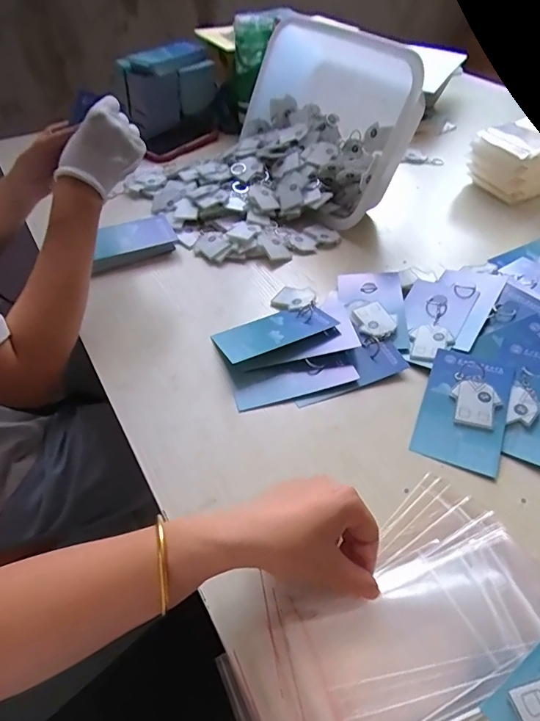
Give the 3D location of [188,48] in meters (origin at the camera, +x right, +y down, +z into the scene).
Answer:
(-0.185, -0.711, 1.063)

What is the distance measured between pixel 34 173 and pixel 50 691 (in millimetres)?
624

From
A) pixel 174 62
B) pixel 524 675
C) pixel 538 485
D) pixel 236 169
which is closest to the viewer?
pixel 524 675

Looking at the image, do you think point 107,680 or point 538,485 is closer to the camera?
point 538,485

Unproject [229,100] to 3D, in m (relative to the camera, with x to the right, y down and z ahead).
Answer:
(-0.093, -0.594, 1.067)

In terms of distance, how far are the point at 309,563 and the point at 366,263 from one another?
491mm

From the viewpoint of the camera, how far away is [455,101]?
3.769ft

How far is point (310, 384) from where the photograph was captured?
19.89 inches

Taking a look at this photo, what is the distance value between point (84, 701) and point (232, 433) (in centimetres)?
35.0

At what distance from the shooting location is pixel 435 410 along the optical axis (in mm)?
479

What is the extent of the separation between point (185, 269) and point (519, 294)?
444 millimetres

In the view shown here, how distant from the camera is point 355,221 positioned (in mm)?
733

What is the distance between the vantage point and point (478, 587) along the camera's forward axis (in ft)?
1.178

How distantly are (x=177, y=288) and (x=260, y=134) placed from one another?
42.6cm

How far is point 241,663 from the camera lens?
0.320 metres

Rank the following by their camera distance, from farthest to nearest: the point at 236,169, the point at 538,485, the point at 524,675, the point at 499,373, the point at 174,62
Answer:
the point at 174,62, the point at 236,169, the point at 499,373, the point at 538,485, the point at 524,675

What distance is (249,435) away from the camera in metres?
0.470

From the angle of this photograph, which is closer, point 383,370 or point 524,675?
point 524,675

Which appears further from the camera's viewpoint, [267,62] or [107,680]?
[267,62]

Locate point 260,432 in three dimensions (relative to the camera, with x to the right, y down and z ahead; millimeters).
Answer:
(-10, 73, 472)

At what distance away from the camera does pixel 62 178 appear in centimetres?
53.5

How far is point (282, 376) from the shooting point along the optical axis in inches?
20.11

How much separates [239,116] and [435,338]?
725 mm
